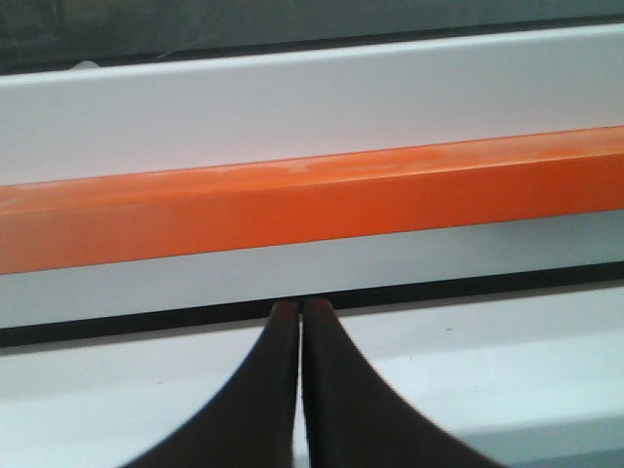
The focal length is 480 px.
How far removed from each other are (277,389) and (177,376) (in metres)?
0.119

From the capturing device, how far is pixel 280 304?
0.113 metres

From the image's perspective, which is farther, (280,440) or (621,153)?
(621,153)

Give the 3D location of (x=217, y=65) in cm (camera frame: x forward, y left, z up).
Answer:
(15.6, 2.6, 4.8)

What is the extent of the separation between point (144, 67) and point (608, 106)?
16.3 centimetres

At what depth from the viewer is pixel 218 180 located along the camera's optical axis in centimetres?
16.1

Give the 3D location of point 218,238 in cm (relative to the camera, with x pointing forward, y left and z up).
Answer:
(16.2, 2.7, -0.8)

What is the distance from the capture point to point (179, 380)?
0.183 metres

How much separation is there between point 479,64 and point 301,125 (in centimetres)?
6.3

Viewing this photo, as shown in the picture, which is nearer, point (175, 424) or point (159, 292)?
point (175, 424)

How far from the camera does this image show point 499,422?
0.165m

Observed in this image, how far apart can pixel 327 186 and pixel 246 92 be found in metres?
0.041

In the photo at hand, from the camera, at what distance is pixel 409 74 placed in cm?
16.2

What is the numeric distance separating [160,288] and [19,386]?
64 millimetres

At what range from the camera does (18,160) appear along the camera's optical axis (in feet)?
0.538

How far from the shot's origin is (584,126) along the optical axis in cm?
17.9

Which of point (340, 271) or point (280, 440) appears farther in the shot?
point (340, 271)

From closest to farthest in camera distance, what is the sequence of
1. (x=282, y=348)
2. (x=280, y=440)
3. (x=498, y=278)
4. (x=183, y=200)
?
(x=280, y=440) < (x=282, y=348) < (x=183, y=200) < (x=498, y=278)

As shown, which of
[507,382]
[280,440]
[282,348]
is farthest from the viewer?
[507,382]

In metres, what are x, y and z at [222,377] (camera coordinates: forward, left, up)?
(0.182, 0.029, -0.062)

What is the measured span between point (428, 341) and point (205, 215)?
0.333 feet

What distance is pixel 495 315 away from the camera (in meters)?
0.201

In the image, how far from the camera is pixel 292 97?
161 mm
